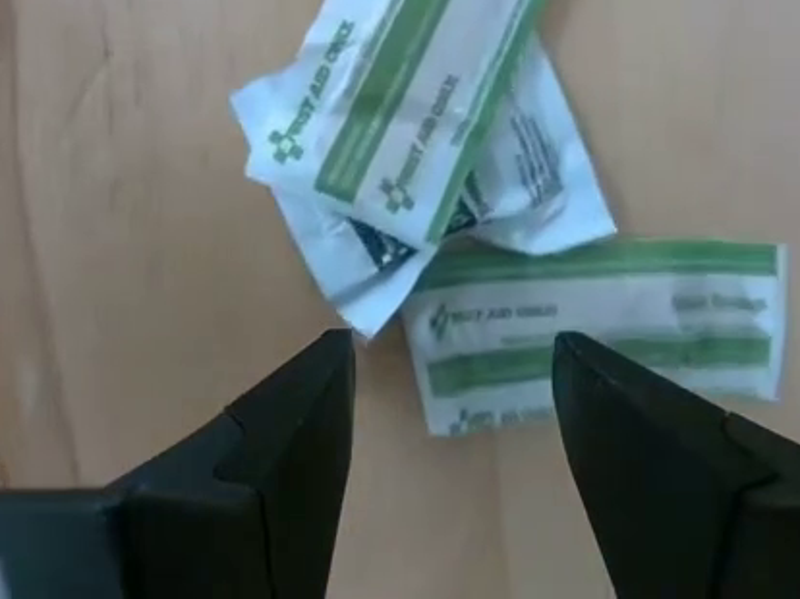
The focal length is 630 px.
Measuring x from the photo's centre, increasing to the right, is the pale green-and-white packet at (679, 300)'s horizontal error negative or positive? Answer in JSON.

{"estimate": "positive"}

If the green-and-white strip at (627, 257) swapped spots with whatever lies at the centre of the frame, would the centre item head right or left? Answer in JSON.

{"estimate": "right"}

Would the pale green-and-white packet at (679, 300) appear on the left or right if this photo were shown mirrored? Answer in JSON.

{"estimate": "left"}

